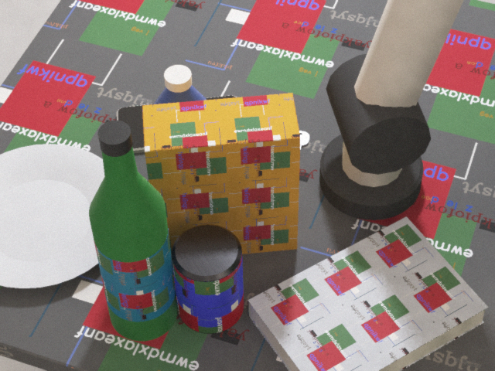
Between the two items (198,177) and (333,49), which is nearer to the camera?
(198,177)

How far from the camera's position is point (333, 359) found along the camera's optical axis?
1.160 metres

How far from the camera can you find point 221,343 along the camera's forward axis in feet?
3.975

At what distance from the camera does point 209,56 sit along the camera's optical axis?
4.915 ft

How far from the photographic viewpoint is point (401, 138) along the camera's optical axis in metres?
1.220

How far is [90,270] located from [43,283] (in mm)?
59

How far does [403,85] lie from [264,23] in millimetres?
405

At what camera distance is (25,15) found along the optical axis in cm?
274.0

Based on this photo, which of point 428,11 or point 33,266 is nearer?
point 428,11

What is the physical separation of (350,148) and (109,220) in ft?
0.979

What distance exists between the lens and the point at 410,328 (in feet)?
3.882

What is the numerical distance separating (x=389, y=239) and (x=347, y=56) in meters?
0.333

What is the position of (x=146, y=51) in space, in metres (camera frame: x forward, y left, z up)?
(1.506, 0.138, 0.183)

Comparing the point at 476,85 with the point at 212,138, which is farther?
the point at 476,85

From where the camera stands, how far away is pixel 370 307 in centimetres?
120.1

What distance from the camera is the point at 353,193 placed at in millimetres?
1297

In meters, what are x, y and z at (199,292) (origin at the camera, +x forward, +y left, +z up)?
(1.153, 0.050, -0.112)

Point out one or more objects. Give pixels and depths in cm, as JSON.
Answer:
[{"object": "book", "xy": [368, 306], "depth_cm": 120.2}, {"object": "box", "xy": [227, 167], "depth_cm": 116.3}]
